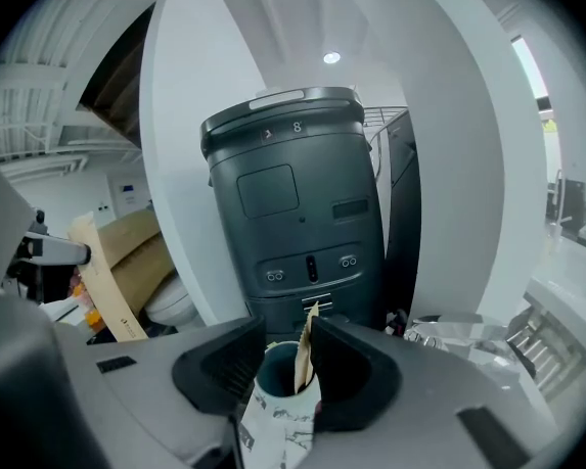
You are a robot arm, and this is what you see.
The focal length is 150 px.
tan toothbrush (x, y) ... Not found.
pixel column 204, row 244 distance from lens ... 60.3 cm.
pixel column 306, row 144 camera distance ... 38.7 cm.
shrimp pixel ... No shrimp visible.
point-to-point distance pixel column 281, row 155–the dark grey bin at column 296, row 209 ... 15.4 cm.
